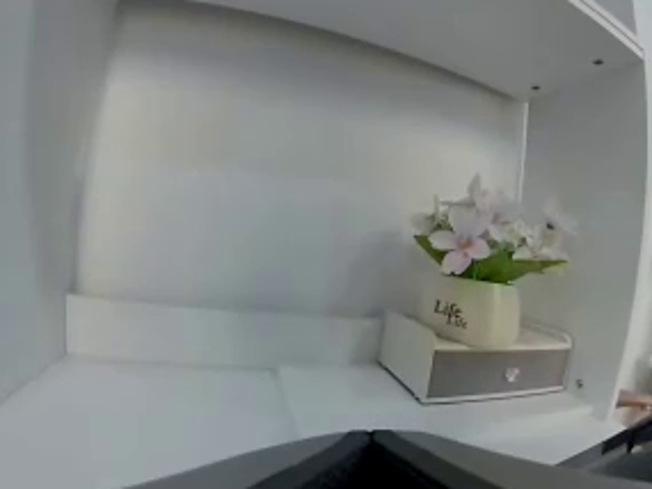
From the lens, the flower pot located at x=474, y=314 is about 37.9 cm away.
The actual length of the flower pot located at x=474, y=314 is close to 12.3 cm.
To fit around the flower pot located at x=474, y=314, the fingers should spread 7.1 cm.
